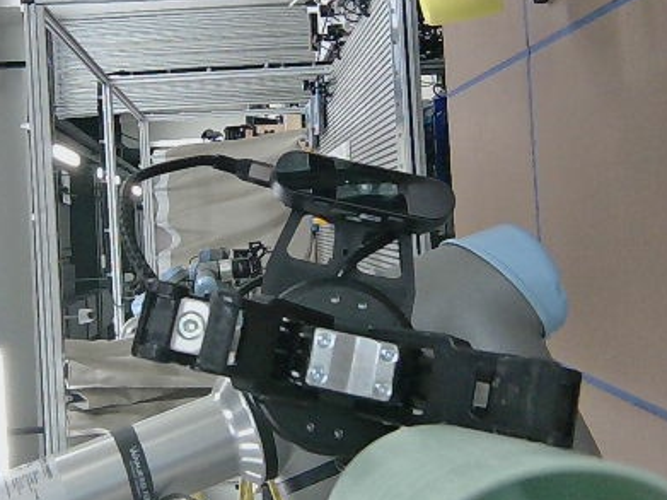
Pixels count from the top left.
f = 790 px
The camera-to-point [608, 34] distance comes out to 82 centimetres.
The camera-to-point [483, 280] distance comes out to 49 centimetres.
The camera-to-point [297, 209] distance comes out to 37 centimetres.
